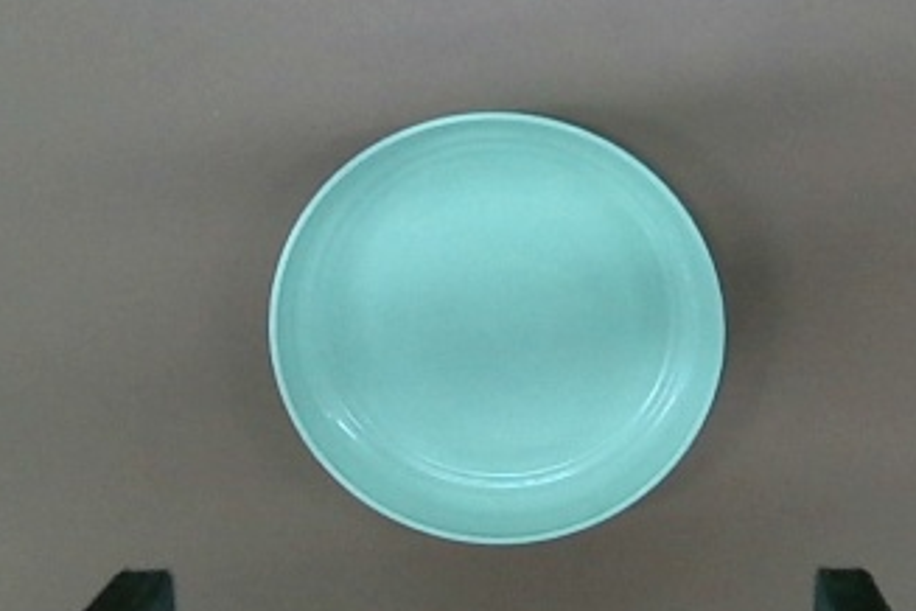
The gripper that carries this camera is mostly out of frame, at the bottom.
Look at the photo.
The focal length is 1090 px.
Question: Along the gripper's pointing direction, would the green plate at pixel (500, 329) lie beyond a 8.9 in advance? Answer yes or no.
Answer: Yes.

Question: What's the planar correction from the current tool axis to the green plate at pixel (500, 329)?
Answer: Left by 0.8 in; down by 1.3 in.

